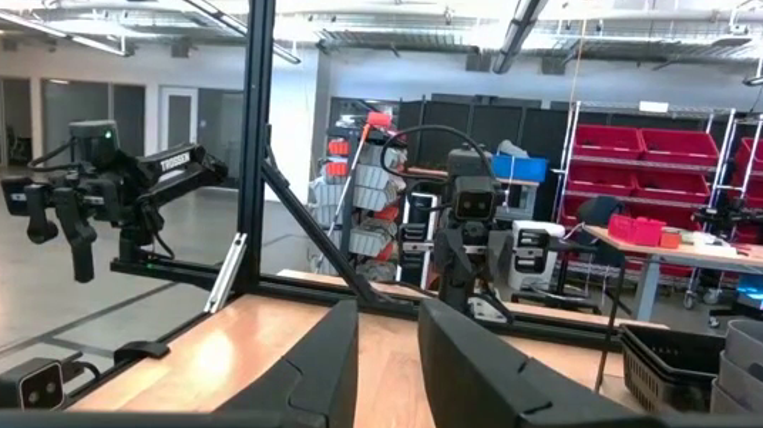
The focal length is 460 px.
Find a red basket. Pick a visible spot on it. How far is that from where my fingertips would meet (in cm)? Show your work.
Where the fingertips would meet: at (387, 317), depth ≈ 10.9 cm
Red basket: at (674, 145), depth ≈ 366.7 cm
Forward = object depth - fingertip depth = 366.7 - 10.9 = 355.8 cm
Right of the fingertips ≈ 264.7 cm
Down from the fingertips ≈ -77.1 cm
Total distance = √(forward² + right² + down²) = √(355.8² + 264.7² + (-77.1)²) = 450.1 cm
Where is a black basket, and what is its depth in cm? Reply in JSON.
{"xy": [664, 366], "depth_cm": 39.7}
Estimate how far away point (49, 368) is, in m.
0.45
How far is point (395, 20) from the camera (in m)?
4.56
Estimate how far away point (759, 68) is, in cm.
417.6
